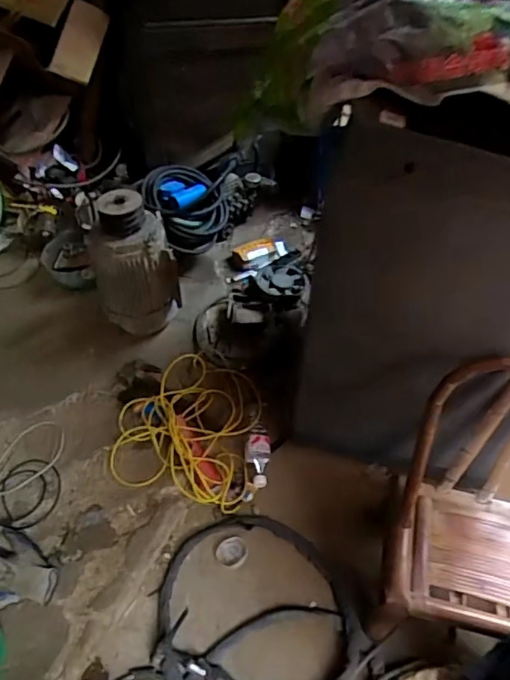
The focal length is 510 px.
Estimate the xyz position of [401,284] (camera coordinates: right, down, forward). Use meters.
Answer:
(0.261, -0.099, 0.911)

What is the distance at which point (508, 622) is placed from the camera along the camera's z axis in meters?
0.91

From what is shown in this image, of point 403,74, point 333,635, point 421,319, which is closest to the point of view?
point 403,74

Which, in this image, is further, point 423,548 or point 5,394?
point 5,394

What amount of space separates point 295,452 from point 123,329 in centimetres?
54.9

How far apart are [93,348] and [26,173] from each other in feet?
1.57

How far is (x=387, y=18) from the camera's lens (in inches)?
25.03

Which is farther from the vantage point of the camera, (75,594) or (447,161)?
(75,594)

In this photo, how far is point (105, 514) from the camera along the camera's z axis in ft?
3.70

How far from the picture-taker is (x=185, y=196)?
1.35m

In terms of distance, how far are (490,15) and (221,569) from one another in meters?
1.10

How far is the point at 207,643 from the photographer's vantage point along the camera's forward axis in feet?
3.44

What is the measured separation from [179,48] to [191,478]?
931 millimetres

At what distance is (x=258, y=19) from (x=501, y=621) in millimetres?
1224

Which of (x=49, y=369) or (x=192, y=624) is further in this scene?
(x=49, y=369)

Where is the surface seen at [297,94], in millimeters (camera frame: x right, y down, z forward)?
(64, -365, 762)

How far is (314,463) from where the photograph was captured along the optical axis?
131.0 cm

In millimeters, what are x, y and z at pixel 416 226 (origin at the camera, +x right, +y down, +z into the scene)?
(250, -175, 793)

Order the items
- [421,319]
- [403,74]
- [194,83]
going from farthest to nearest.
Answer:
[194,83] > [421,319] > [403,74]

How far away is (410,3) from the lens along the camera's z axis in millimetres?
634

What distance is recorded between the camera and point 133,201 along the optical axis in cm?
109.4

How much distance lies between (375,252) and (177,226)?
2.194 ft

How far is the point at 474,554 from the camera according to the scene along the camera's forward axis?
1.00 metres
